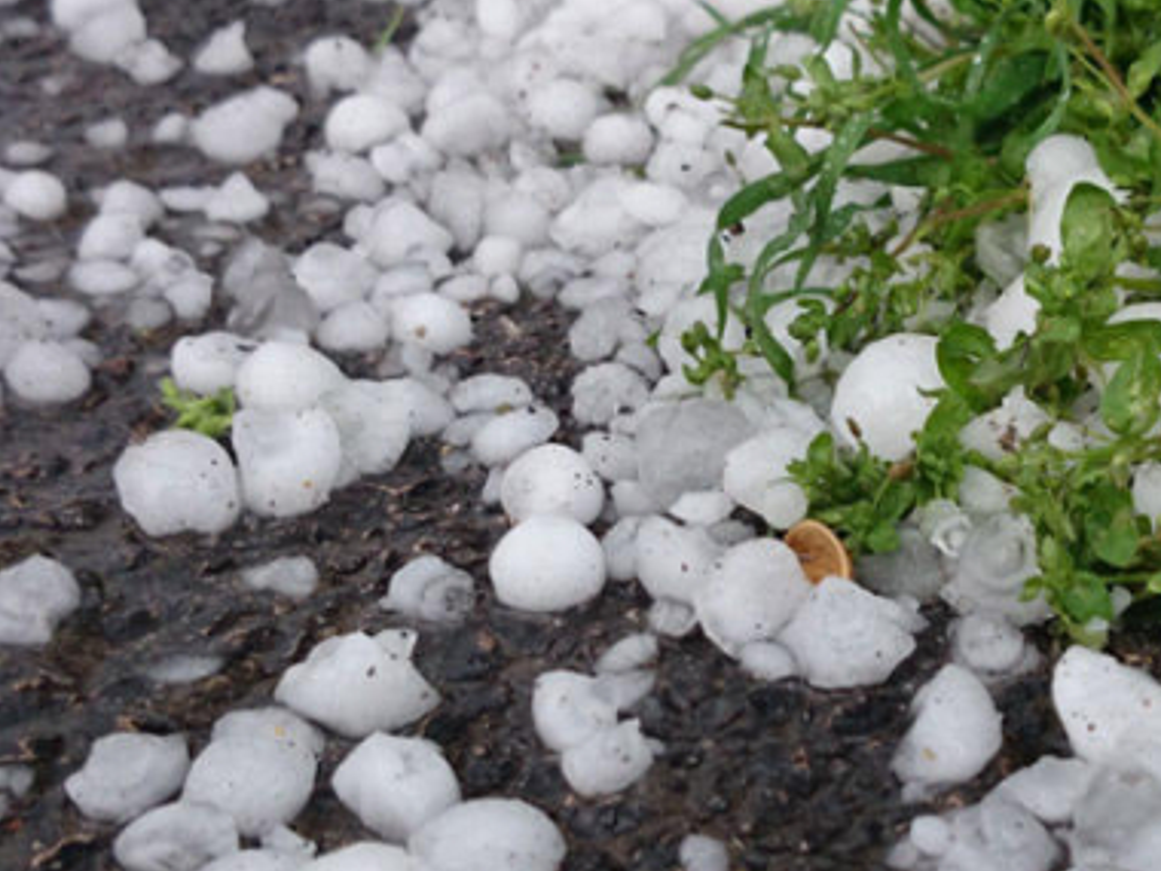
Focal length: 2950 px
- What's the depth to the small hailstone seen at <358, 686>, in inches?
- 11.5 inches
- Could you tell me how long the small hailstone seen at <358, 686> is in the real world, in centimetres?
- 1.6 centimetres
